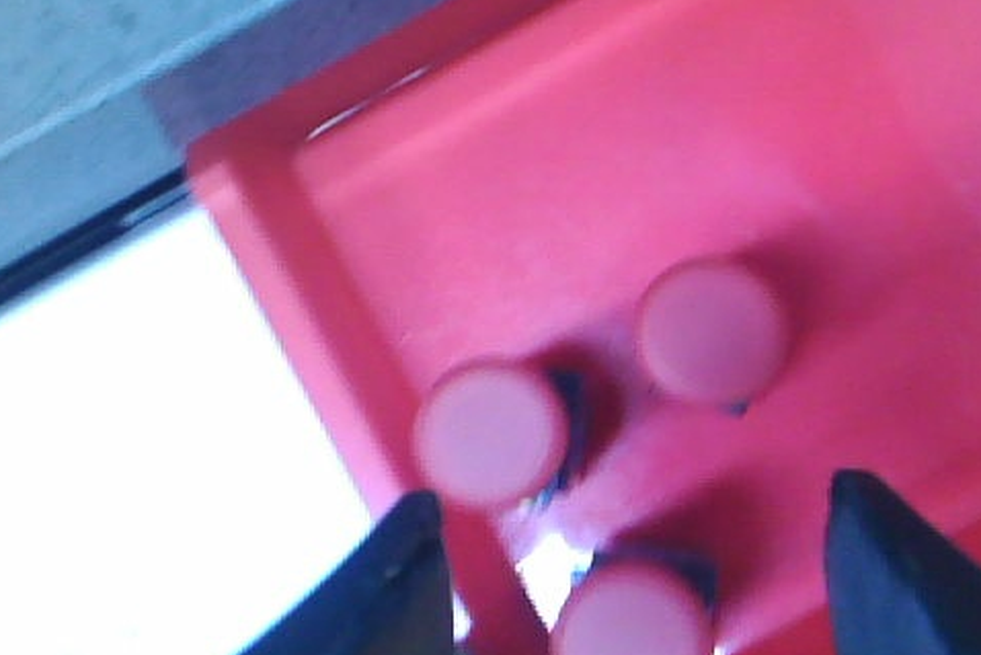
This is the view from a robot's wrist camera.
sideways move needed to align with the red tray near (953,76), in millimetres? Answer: 105mm to the right
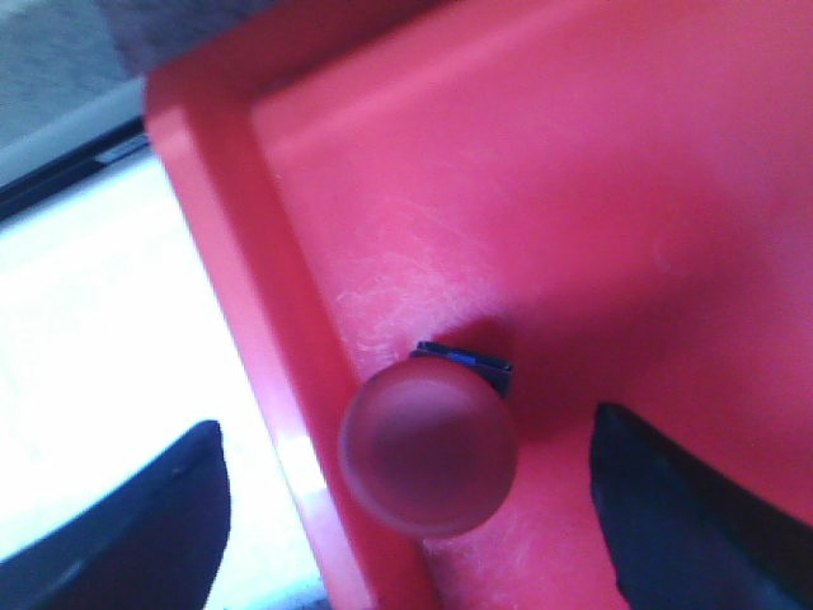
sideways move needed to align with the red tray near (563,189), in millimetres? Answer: 45mm to the right
